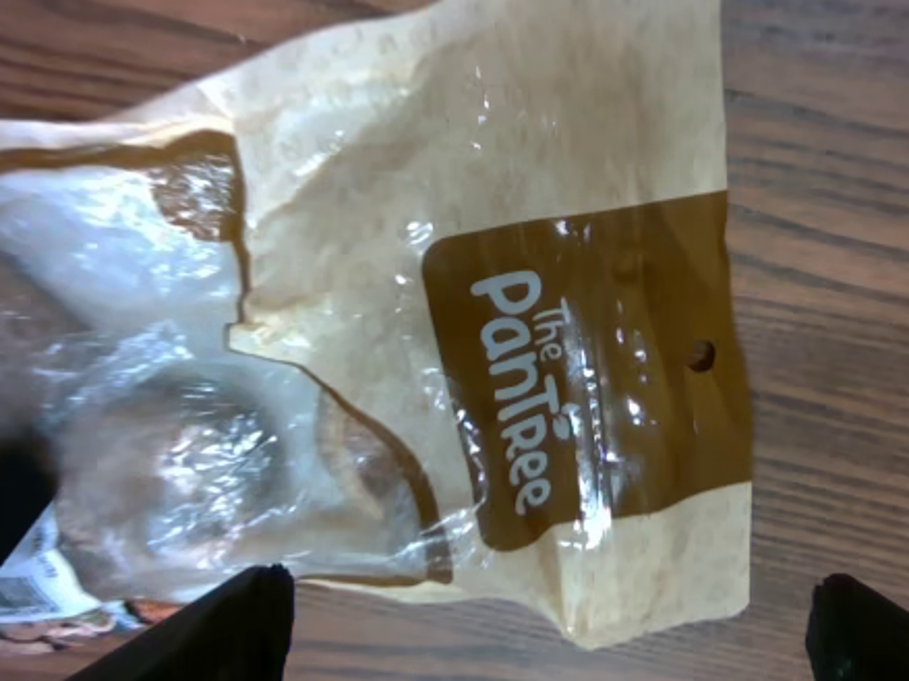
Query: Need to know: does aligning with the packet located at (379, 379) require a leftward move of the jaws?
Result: Yes
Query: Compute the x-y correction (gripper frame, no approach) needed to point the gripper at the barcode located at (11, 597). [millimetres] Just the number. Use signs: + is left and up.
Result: 138, -53
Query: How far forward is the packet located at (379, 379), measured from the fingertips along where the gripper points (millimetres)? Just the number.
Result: 58
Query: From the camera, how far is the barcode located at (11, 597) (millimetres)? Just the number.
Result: 168
